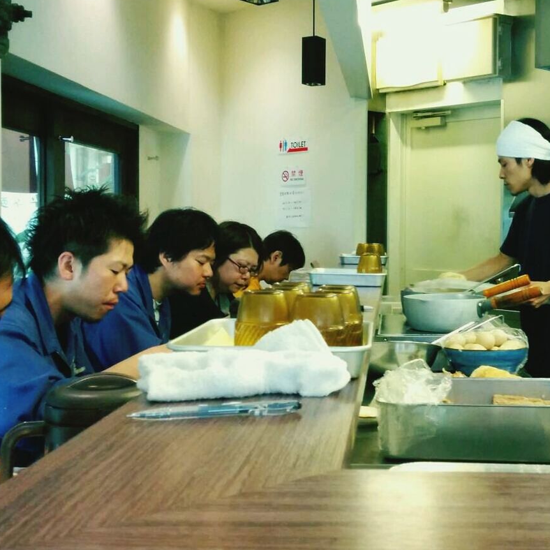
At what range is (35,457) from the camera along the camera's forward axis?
1444 millimetres

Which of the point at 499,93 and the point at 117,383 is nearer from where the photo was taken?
the point at 117,383

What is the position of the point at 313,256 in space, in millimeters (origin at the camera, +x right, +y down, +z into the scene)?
(302, -144, 5819)

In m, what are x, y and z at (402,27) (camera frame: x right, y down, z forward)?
(0.91, -1.78, 5.25)

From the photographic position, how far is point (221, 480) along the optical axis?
2.35 feet

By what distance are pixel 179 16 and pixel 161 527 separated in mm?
5108

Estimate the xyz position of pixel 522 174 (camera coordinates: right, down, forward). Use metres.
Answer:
(0.97, -0.39, 2.91)

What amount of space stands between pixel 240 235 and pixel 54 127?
1.26 m

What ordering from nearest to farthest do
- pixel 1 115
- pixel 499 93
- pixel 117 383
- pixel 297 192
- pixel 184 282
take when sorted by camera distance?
pixel 117 383, pixel 184 282, pixel 1 115, pixel 499 93, pixel 297 192

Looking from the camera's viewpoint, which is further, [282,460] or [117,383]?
[117,383]

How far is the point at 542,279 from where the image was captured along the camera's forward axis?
2.92 m

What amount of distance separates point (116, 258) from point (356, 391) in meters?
0.98

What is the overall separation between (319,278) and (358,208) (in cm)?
214

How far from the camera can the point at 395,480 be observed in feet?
2.39

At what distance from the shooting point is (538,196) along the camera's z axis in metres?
2.93

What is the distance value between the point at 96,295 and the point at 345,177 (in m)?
3.91

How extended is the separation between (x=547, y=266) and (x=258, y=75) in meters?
3.70

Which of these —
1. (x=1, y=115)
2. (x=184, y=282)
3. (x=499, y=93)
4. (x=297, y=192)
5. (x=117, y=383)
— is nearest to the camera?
(x=117, y=383)

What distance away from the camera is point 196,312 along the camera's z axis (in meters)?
3.15

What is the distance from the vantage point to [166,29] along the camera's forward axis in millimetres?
4939

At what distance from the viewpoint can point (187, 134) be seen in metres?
5.50

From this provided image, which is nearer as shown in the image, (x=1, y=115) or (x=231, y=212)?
(x=1, y=115)

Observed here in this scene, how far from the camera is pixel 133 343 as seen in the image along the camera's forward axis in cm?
223
